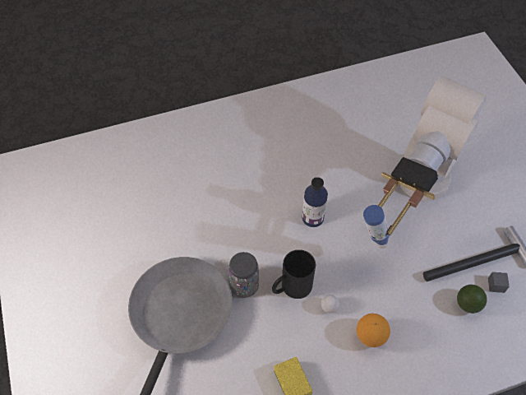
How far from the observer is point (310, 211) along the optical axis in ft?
5.026

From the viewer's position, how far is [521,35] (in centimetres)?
285.6

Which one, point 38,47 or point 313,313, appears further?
point 38,47

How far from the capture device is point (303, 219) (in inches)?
62.46

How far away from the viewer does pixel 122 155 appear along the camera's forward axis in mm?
1715

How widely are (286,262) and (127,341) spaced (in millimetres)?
408

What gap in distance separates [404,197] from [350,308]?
355 millimetres

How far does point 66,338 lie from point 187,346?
281mm

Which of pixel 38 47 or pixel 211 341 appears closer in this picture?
pixel 211 341

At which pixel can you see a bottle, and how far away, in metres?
(315,203), 1.495 metres

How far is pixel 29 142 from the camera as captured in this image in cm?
251.3

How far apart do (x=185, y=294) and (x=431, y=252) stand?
0.619m

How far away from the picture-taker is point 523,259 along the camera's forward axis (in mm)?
1520

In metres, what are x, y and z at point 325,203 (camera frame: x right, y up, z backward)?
(0.152, -0.015, -1.514)

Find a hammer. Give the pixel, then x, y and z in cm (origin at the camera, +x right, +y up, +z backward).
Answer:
[482, 257], at (53.8, -14.8, -151.2)

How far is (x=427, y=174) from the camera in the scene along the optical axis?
139.8cm

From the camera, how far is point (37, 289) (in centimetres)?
149.4

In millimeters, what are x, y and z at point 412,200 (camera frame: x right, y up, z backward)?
(335, -6, -1386)
